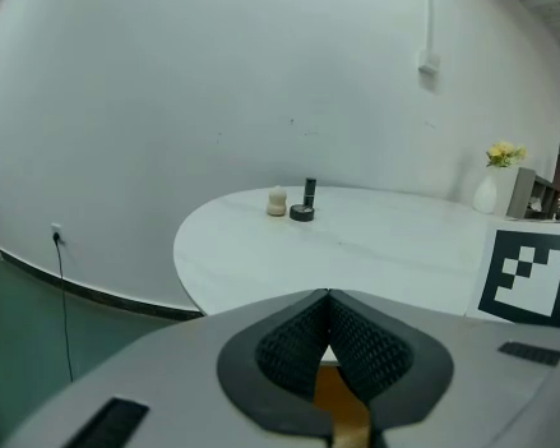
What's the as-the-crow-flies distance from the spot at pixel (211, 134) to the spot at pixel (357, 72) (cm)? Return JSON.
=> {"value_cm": 59.2}
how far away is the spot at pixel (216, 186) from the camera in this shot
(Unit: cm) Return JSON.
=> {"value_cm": 72.6}
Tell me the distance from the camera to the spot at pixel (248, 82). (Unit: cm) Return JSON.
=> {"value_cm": 57.7}
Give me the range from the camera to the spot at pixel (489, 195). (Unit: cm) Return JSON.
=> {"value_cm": 48.9}
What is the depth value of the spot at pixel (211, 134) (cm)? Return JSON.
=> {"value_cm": 65.1}
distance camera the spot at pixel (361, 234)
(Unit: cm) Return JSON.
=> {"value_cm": 34.2}
